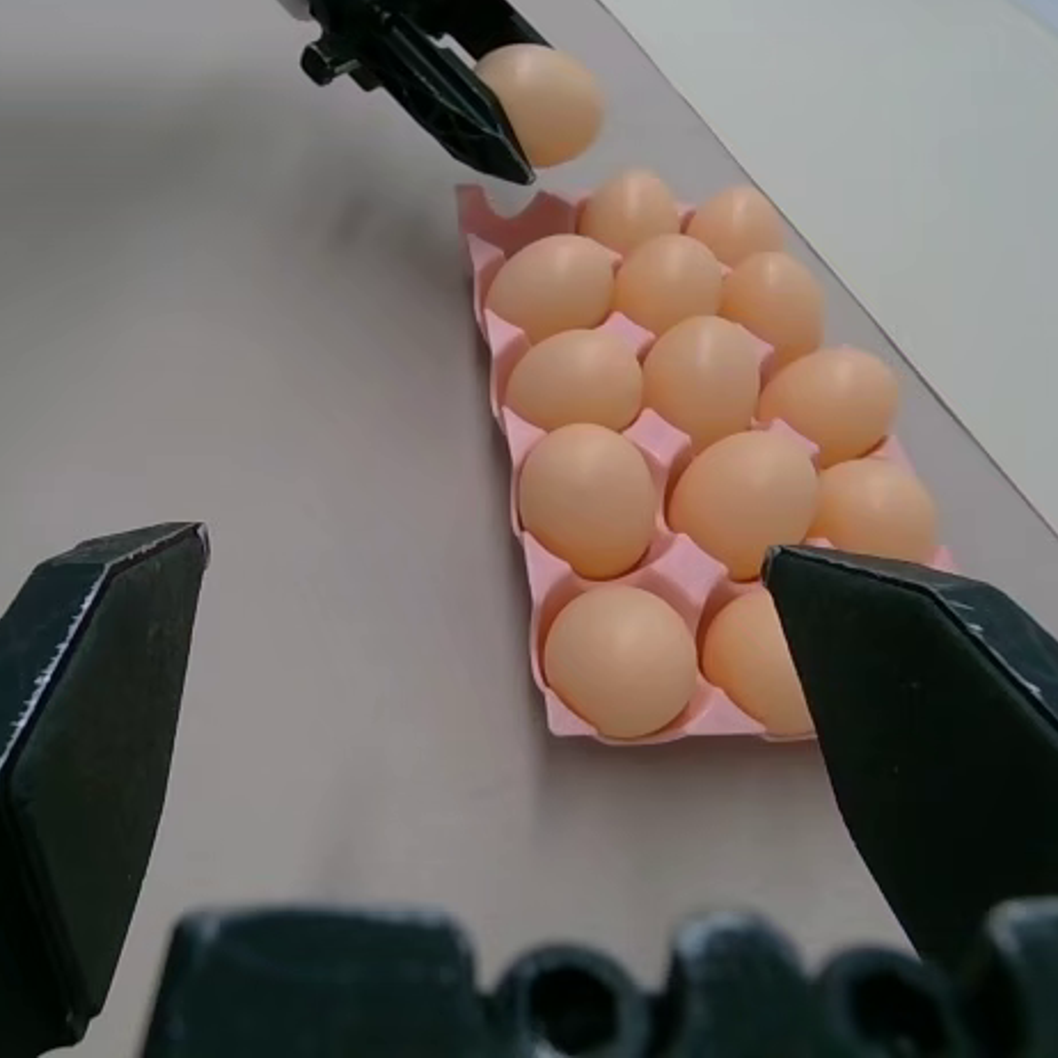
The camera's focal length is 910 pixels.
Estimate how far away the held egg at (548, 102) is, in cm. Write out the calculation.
Physical span ~ 4.6 cm
Edge pixels: (510, 46), (581, 152)
Apparent span = sqrt((581 - 510)**2 + (152 - 46)**2) = 128 px
Distance from the camera = focal length * physical span / apparent span = 910 * 4.6 / 128 = 32.7 cm
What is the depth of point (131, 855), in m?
0.08
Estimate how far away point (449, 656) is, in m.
0.26
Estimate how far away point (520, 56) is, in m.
0.32
